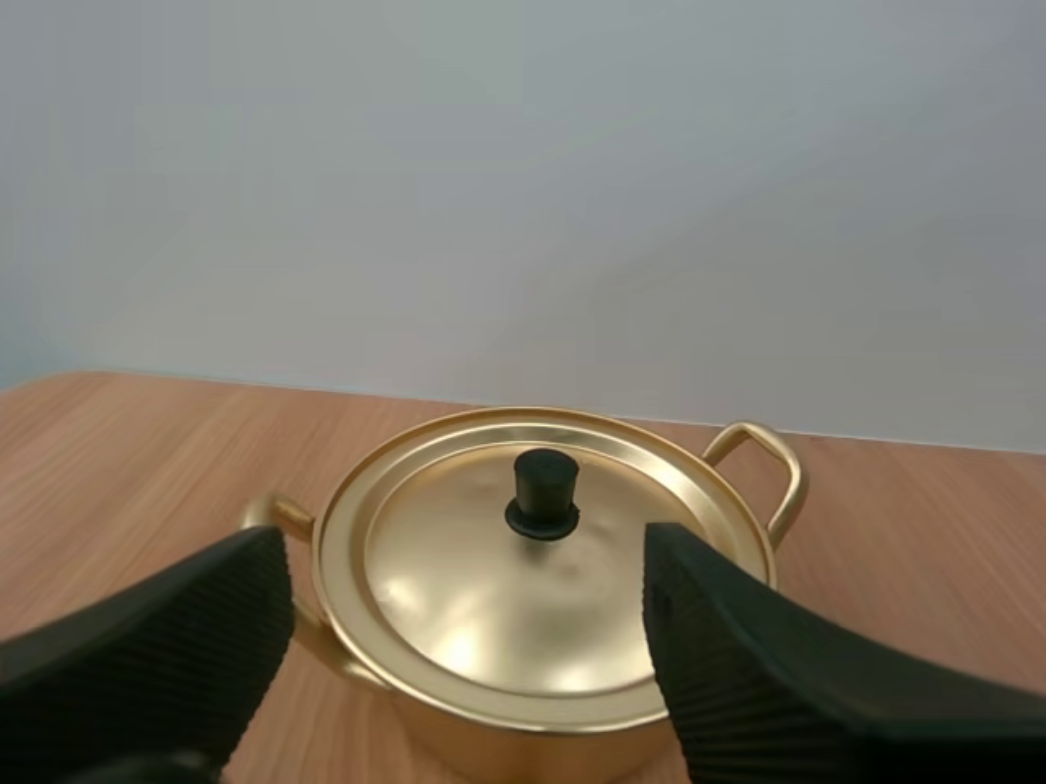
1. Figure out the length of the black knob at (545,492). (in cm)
Approx. 3.2 cm.
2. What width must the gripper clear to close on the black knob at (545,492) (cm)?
Approx. 2.0 cm.
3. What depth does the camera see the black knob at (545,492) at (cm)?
Approx. 21.9 cm.
